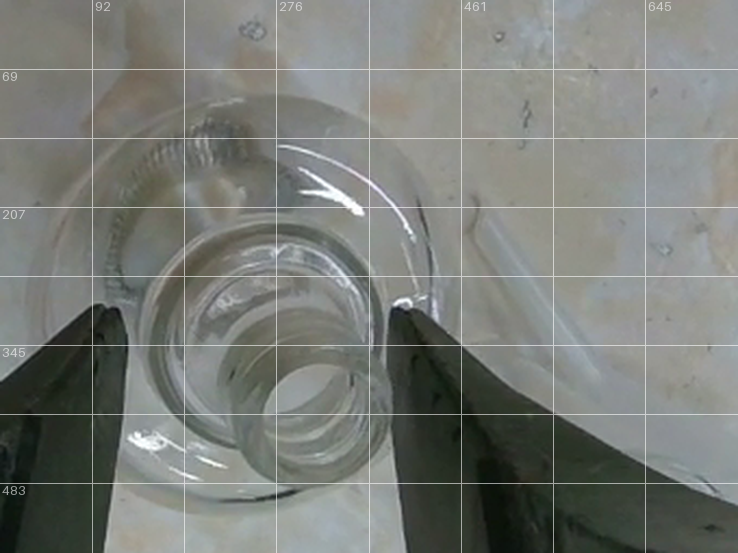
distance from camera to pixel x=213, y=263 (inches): 6.0
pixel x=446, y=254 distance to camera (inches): 9.0
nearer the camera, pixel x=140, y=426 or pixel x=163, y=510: pixel x=140, y=426
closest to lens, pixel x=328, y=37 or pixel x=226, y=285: pixel x=226, y=285
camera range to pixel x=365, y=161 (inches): 8.1
